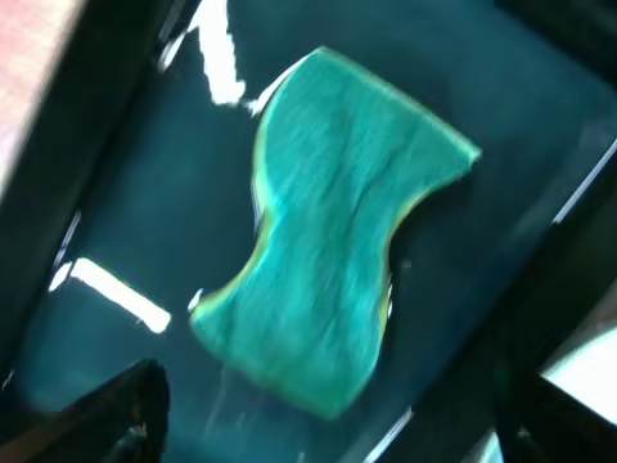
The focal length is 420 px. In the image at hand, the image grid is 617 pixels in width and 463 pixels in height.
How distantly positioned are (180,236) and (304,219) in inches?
2.55

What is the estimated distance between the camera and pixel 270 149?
137 mm

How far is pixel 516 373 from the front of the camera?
0.082 meters

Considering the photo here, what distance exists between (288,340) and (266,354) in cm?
1.0

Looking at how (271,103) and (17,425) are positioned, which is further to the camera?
(17,425)

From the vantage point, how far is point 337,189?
0.138 m

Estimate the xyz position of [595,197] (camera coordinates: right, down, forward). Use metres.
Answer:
(0.111, -0.013, 0.154)

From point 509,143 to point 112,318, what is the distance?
184 mm

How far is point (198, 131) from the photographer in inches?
6.63

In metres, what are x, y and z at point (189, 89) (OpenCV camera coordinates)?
(-0.046, -0.055, 0.165)

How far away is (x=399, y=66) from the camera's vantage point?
0.156 metres

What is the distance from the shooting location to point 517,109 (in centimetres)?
15.5

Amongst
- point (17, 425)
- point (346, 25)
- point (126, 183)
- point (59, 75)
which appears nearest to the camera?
point (59, 75)

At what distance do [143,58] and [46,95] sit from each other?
4.0cm

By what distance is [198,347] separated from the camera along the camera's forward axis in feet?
0.625

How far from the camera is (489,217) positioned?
166mm

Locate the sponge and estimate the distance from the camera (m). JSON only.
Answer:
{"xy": [329, 220], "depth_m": 0.141}

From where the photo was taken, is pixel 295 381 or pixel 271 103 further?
pixel 295 381
